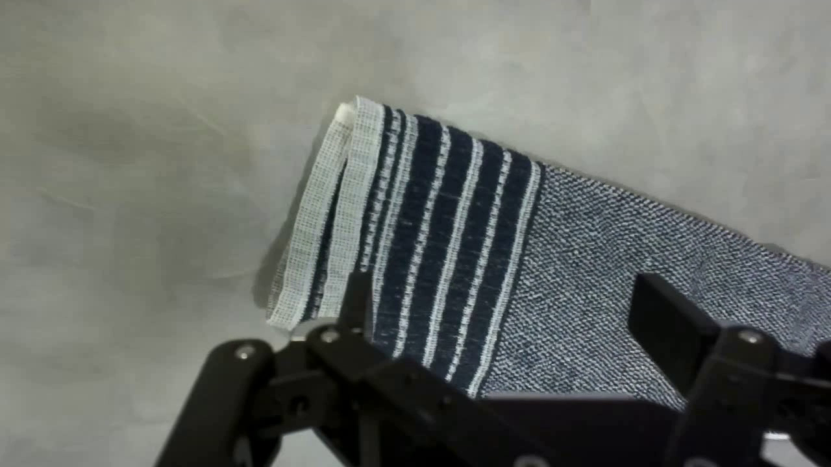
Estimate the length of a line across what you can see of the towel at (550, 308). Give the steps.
True size ≈ 13.6 cm
Edge pixels: (521, 391), (596, 180)
Size in the image = √((596 − 521)² + (391 − 180)²) = 224 px
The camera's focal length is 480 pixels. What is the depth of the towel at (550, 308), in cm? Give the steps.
Distance from the camera = focal length × true size ÷ size in the image = 480 × 13.6 ÷ 224 = 29.1 cm
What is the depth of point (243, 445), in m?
0.083
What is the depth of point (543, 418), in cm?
9.0
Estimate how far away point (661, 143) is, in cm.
30.6
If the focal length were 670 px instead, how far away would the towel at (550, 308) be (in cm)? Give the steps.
Distance from the camera = focal length × true size ÷ size in the image = 670 × 13.6 ÷ 224 = 40.7 cm
